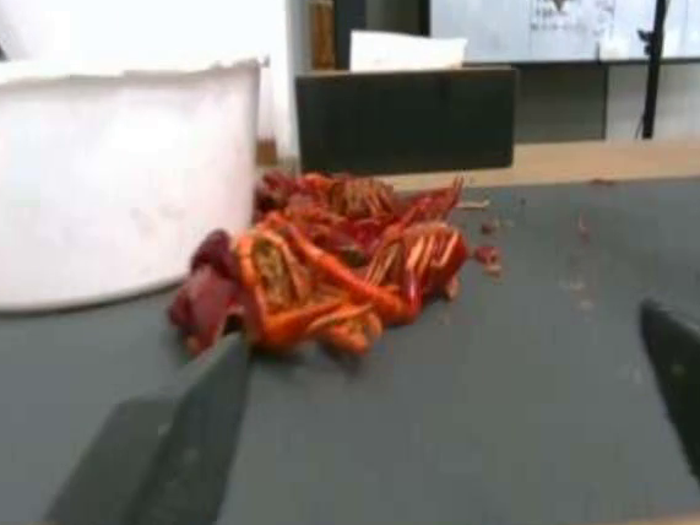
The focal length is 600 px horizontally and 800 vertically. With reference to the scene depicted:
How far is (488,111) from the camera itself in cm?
61.3

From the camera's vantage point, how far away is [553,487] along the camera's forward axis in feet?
0.556

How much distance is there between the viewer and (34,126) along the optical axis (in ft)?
0.919

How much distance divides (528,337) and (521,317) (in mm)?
20

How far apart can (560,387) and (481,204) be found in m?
0.266

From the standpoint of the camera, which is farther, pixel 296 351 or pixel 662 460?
pixel 296 351

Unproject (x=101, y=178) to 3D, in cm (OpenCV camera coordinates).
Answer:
(-11.9, -3.0, 29.6)

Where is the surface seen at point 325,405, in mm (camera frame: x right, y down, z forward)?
(-9, 39, 217)

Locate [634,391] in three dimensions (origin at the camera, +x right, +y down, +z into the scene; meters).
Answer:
(0.105, 0.036, 0.211)

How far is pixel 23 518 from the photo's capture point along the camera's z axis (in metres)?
0.173

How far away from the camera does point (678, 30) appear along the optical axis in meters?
2.462

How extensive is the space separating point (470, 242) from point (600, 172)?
27.1cm

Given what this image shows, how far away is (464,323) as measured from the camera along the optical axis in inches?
10.81

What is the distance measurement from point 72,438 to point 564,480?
0.164 meters

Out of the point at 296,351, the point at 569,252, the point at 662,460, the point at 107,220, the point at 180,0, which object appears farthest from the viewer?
the point at 180,0

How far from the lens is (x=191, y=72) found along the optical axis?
1.009ft

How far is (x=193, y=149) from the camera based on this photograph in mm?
321

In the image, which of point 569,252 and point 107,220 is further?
point 569,252

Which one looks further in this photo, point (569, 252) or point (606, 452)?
point (569, 252)

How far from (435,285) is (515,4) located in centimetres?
232.7

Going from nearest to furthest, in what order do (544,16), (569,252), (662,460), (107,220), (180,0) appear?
1. (662,460)
2. (107,220)
3. (569,252)
4. (180,0)
5. (544,16)

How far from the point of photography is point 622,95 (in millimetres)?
2673

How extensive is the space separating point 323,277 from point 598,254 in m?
0.181
